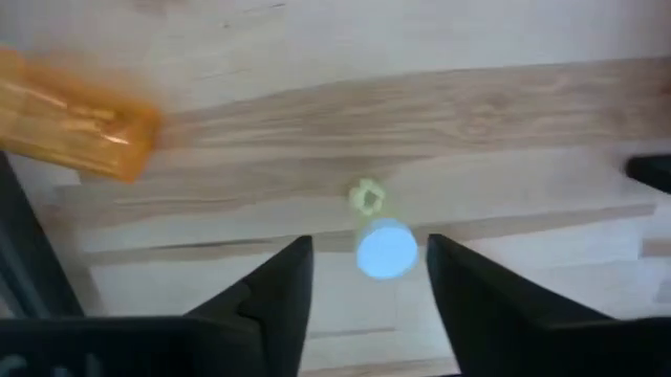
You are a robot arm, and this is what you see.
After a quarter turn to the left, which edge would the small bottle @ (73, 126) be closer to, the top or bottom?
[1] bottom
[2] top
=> 1
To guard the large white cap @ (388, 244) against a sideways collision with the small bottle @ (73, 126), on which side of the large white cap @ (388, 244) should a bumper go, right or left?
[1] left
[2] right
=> 1
